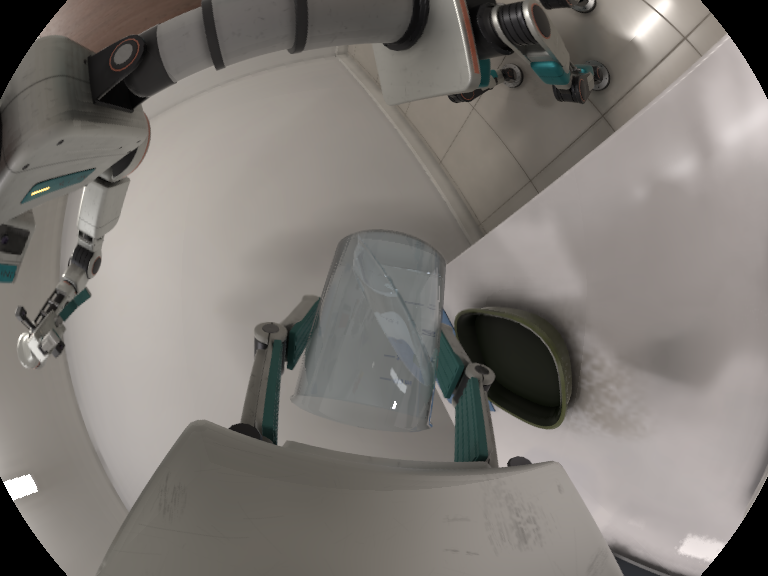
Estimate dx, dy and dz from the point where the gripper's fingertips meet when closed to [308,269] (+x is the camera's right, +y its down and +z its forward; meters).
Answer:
(-0.305, -0.108, 0.861)

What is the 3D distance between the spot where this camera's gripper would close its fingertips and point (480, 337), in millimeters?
100

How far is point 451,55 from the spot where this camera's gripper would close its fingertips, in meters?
0.435

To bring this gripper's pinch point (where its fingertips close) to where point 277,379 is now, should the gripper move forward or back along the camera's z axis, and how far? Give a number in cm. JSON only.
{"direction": "back", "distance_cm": 8.1}

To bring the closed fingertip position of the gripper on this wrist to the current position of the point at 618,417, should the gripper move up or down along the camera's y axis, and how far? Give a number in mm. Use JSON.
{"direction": "down", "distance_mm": 45}

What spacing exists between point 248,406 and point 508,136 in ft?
3.612

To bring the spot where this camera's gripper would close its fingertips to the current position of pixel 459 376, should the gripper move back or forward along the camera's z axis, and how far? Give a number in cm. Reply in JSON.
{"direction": "back", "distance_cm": 3.7}

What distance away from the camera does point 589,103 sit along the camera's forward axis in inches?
17.68

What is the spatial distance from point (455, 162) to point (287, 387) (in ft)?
4.200

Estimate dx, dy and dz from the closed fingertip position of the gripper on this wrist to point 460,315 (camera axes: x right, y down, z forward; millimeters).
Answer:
(66, -10, 27)

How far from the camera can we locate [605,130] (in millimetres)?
453

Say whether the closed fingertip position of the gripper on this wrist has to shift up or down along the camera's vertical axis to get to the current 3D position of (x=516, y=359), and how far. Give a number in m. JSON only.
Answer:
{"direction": "down", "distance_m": 0.023}

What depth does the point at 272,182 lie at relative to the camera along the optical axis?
3.566ft

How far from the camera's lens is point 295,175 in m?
1.117

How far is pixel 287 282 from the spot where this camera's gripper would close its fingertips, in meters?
0.919

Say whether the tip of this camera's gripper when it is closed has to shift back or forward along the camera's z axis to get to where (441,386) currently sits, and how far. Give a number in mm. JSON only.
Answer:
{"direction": "back", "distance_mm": 26}

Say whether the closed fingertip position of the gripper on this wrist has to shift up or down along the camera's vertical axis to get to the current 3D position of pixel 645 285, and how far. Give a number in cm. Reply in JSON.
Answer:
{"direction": "up", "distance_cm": 3.2}

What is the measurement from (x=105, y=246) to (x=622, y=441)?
6.192 ft

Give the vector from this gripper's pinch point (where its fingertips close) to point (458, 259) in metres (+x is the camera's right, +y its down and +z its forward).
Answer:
(0.066, -0.054, 0.032)

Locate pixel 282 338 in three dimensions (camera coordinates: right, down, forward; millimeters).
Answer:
(-48, 24, 115)
